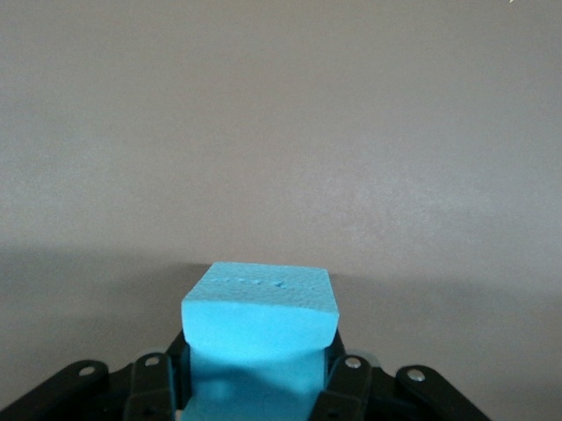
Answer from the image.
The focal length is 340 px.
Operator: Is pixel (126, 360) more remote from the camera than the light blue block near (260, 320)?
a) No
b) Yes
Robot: b
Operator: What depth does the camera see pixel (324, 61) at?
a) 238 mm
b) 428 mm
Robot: a
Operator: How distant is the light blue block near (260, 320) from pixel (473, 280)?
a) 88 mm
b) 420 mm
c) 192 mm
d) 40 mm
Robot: c
